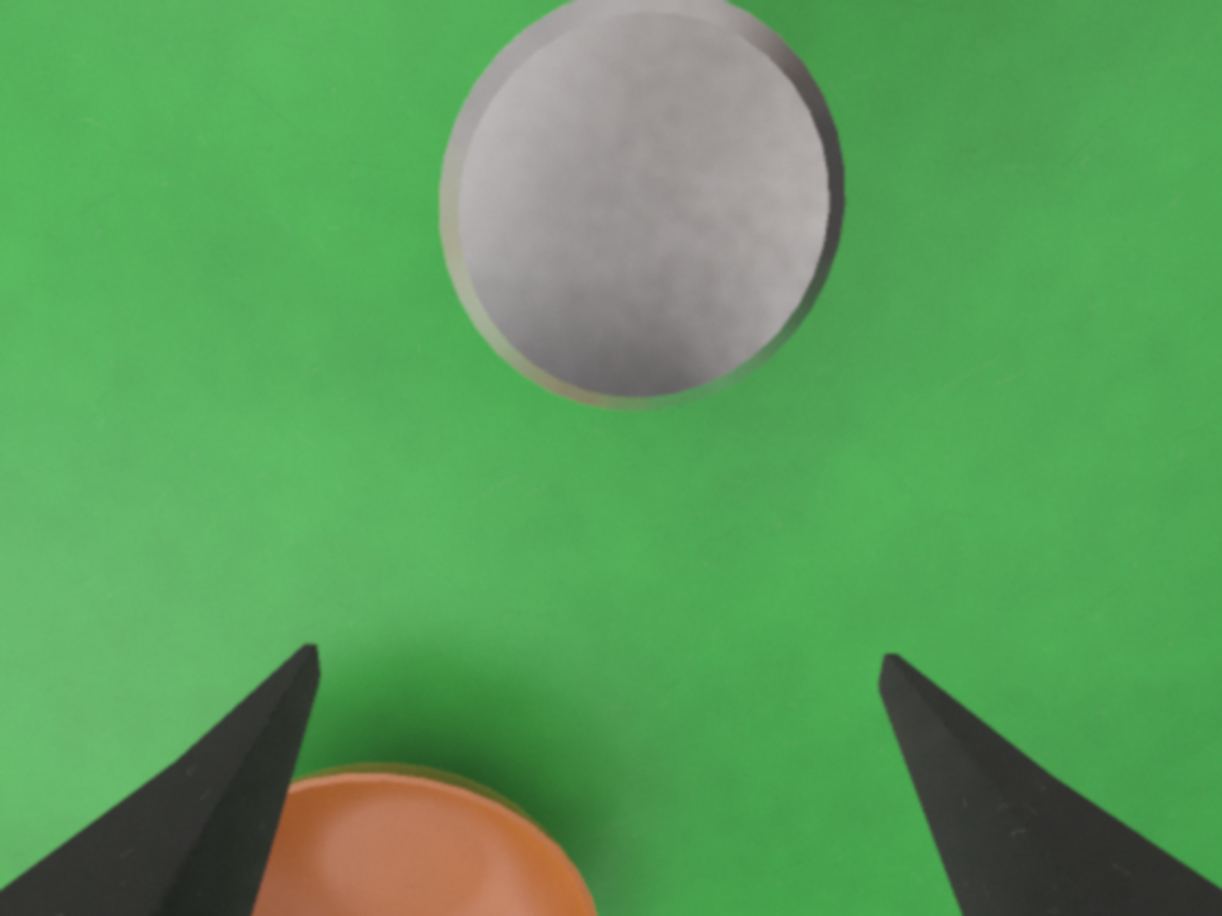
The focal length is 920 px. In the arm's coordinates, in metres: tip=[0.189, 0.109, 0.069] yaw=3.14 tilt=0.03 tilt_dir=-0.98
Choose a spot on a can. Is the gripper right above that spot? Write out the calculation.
Can: at (643, 199)
Where the gripper would land: (590, 422)
Error right in the picture ≈ 0.005 m
Error up in the picture ≈ 0.080 m
Picture right, in the arm's axes = (cos(yaw), sin(yaw)) = (cos(3.14), sin(3.14)) = (-1.000, 0.002)
Picture up, in the arm's axes = (-sin(yaw), cos(yaw)) = (-0.002, -1.000)
Move = error right × picture right + error up × picture up = 0.005 × (-1.000, 0.002) + 0.080 × (-0.002, -1.000) = (-0.005, -0.080) m
Target = tip + move = (0.189, 0.109) + (-0.005, -0.080) = (0.184, 0.029) m
Distance to move = √((-0.005)² + (-0.080)²) = 0.080 m
Lined up (within 0.02 m)? 0.080 ≥ 0.02, so no
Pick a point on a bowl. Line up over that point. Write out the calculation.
Bowl: at (417, 889)
Where the gripper would land: (590, 422)
Error right in the picture ≈ -0.065 m
Error up in the picture ≈ -0.204 m
Picture right, in the arm's axes = (cos(yaw), sin(yaw)) = (cos(3.14), sin(3.14)) = (-1.000, 0.002)
Picture up, in the arm's axes = (-sin(yaw), cos(yaw)) = (-0.002, -1.000)
Move = error right × picture right + error up × picture up = -0.065 × (-1.000, 0.002) + (-0.204) × (-0.002, -1.000) = (0.065, 0.204) m
Target = tip + move = (0.189, 0.109) + (0.065, 0.204) = (0.254, 0.313) m
Distance to move = √(0.065² + 0.204²) = 0.214 m
Lined up already (within 0.02 m)? 0.214 ≥ 0.02, so no
